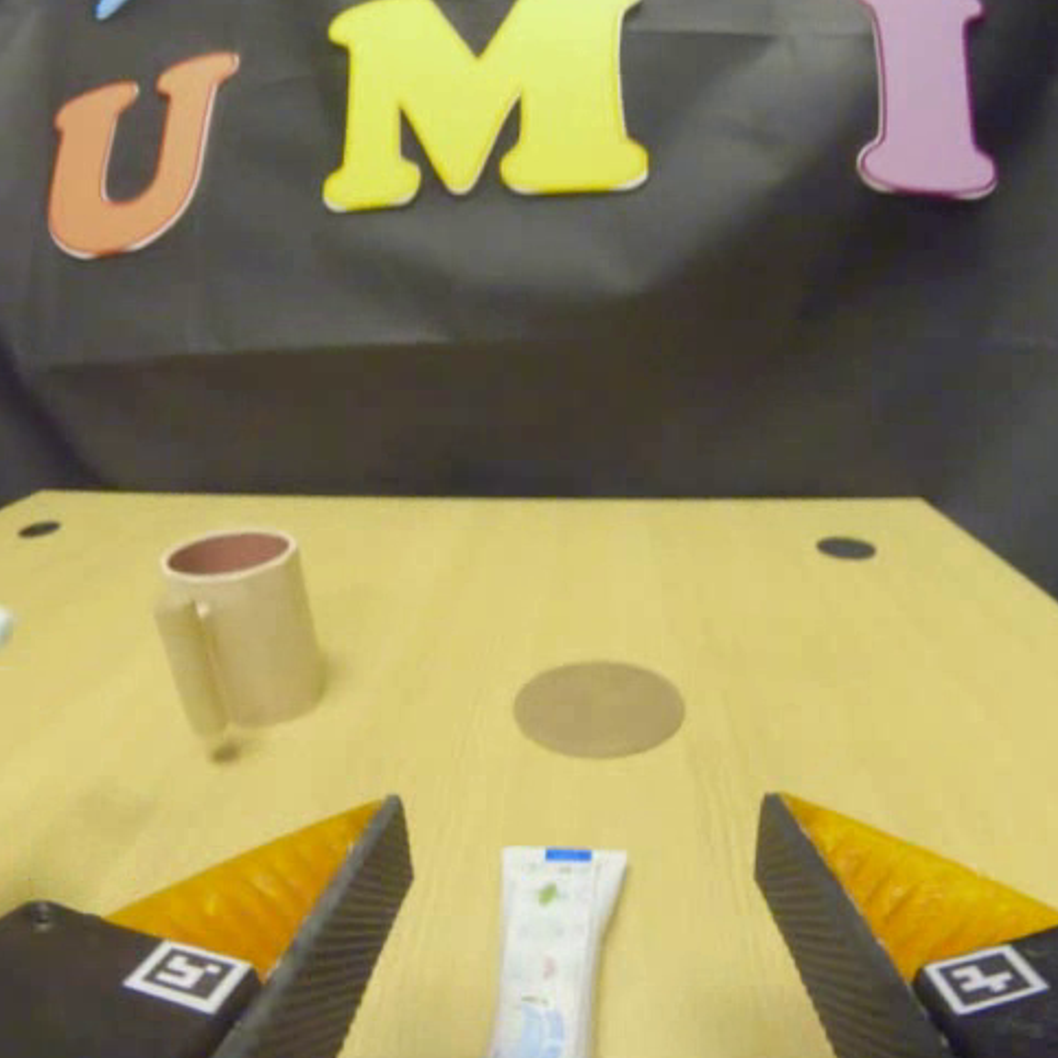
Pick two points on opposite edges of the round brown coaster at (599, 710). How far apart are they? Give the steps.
Actual size ≈ 9.2 cm
Opposite edges: (513, 709), (684, 709)
Apparent size = 684 − 513 = 171 px
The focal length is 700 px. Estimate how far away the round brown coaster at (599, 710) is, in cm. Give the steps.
Depth = focal length × actual size ÷ apparent size = 700 × 9.2 ÷ 171 = 37.7 cm
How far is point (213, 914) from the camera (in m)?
0.082
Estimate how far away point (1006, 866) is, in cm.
22.0
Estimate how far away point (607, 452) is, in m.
0.724
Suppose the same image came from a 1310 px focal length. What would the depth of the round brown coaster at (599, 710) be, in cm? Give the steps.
Depth = focal length × actual size ÷ apparent size = 1310 × 9.2 ÷ 171 = 70.5 cm
